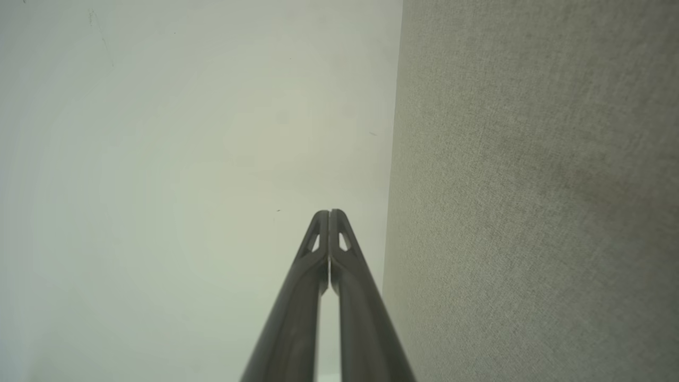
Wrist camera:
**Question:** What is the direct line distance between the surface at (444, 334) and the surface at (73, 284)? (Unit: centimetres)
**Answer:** They're about 70.9 centimetres apart.

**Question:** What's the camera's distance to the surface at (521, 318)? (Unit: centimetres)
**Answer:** Roughly 16.5 centimetres.

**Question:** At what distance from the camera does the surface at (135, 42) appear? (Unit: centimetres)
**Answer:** The depth is 36.4 centimetres.

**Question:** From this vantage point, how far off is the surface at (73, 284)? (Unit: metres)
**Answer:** Somewhere near 0.520 metres.

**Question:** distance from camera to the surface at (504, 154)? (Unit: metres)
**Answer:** About 0.172 metres.

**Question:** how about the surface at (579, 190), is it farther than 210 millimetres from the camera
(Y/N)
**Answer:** N

